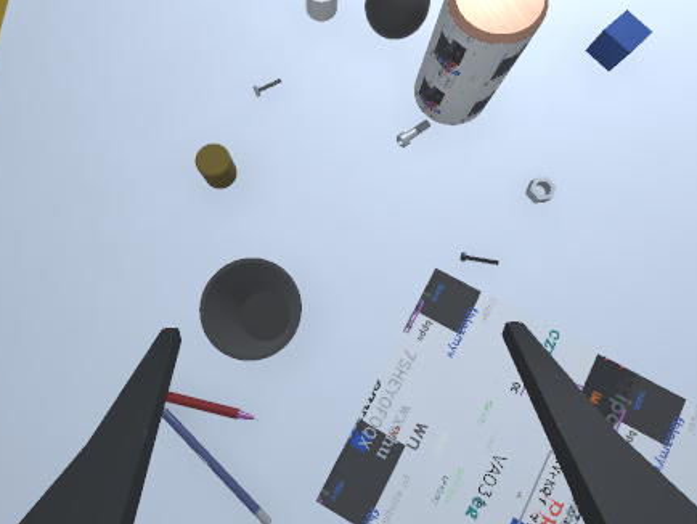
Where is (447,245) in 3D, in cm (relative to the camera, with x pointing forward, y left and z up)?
(40.5, -8.3, 1.5)

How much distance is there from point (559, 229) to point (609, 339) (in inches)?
3.86

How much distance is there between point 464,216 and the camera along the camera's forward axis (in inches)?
16.16

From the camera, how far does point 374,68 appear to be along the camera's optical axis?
43.1 centimetres

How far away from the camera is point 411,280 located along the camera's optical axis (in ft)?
1.306

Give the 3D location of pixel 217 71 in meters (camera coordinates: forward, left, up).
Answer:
(0.422, 0.123, 0.178)

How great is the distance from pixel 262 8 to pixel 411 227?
0.254m

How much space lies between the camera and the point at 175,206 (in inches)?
15.66

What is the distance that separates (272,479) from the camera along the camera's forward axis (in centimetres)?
36.4

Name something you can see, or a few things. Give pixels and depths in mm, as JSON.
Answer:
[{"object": "can", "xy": [479, 37], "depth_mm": 307}, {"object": "cylinder", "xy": [216, 166], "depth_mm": 372}, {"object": "bolt", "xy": [477, 259], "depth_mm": 399}, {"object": "pen", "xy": [217, 468], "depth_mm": 357}, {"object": "cup", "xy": [251, 309], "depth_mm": 382}]

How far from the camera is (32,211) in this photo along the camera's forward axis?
0.390 m

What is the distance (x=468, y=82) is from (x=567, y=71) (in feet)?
0.476

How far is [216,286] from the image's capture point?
1.024 feet

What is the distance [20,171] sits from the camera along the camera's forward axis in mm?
395
